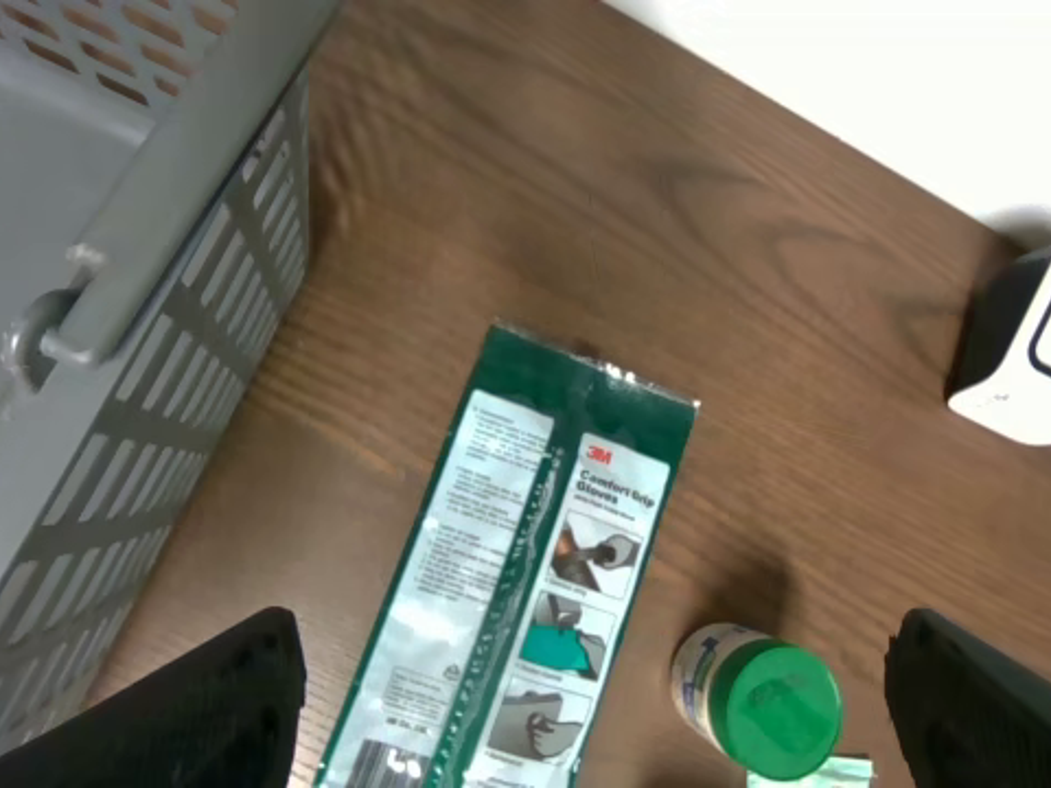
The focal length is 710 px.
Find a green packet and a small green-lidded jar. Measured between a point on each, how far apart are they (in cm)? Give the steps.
Green packet: at (474, 697), depth: about 38.7 cm
Small green-lidded jar: at (756, 697), depth: about 35.8 cm
Difference across the image: about 14.8 cm
Depth difference = 38.7 - 35.8 = 2.9 cm
Straight-line distance = sqrt(difference across the image^2 + depth difference^2) = sqrt(14.8^2 + 2.9^2) = 15.1 cm
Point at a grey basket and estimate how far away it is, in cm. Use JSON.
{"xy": [143, 90], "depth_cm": 35.9}
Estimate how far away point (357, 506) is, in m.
0.402
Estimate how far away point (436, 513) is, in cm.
40.5
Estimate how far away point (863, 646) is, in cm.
46.5
